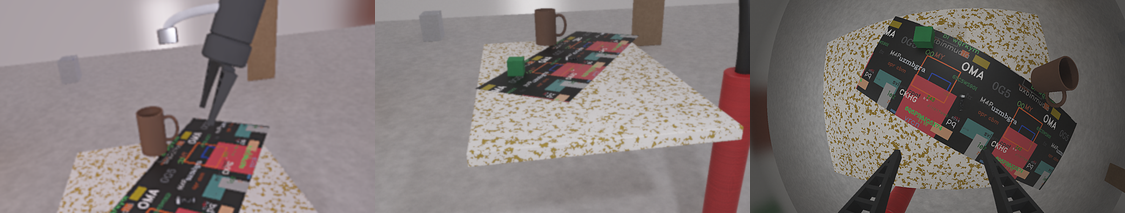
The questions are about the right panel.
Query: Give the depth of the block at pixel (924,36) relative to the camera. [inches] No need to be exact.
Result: 11
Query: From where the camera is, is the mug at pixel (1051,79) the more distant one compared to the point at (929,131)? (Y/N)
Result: N.
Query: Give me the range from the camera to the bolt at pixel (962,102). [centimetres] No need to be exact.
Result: 32
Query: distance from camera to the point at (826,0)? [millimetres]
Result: 1106
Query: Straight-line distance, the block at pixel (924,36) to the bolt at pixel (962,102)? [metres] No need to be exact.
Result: 0.17
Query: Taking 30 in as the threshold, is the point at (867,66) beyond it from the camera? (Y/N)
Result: N.
